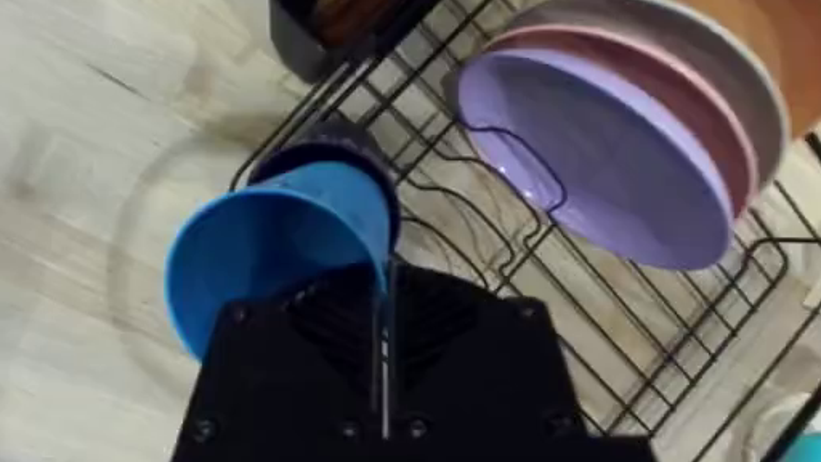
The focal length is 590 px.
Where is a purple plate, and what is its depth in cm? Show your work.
Position in the image: (648, 207)
Edges: (498, 51), (710, 263)
Span in pixels = sqrt((710 - 498)^2 + (263 - 51)^2) = 300 px
Physical span ≈ 17.7 cm
Depth = focal length * physical span / span in pixels = 590 * 17.7 / 300 = 34.8 cm
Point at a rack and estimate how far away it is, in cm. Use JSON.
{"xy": [651, 324], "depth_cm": 51.7}
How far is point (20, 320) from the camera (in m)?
0.36
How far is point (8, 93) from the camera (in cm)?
35.2
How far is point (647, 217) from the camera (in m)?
0.39
